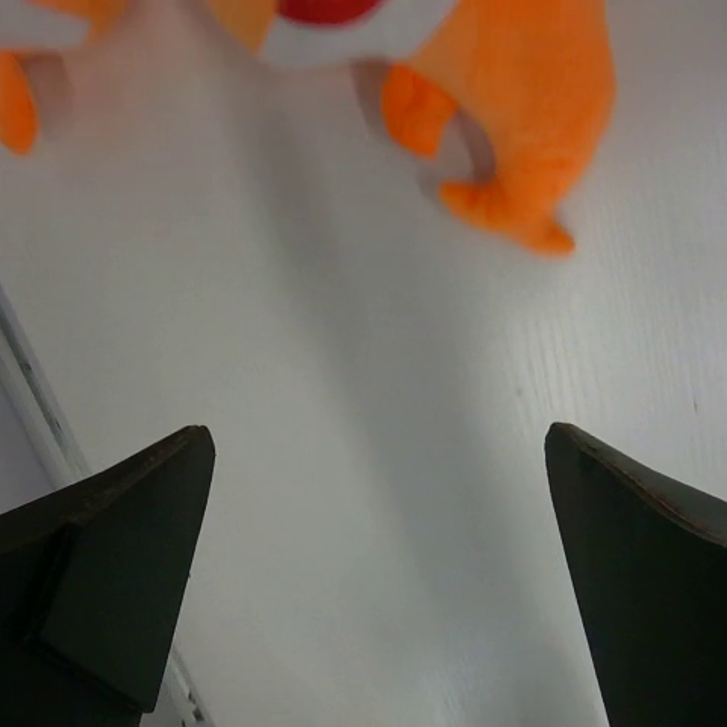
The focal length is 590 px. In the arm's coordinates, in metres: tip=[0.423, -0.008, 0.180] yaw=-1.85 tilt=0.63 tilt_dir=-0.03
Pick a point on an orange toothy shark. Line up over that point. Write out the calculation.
Orange toothy shark: at (524, 64)
Where the gripper would land: (435, 322)
Error right in the image ~ 0.035 m
Error up in the image ~ 0.105 m
Image right, in the arm's axes = (cos(yaw), sin(yaw)) = (cos(-1.85), sin(-1.85)) = (-0.276, -0.961)
Image up, in the arm's axes = (-sin(yaw), cos(yaw)) = (0.961, -0.276)
Move = error right * image right + error up * image up = 0.035 * (-0.276, -0.961) + 0.105 * (0.961, -0.276) = (0.091, -0.063) m
Target = tip + move = (0.423, -0.008) + (0.091, -0.063) = (0.514, -0.071) m
Distance to move = sqrt(0.091**2 + (-0.063)**2) = 0.111 m
Already lined up (within 0.02 m)? 0.111 >= 0.02, so no
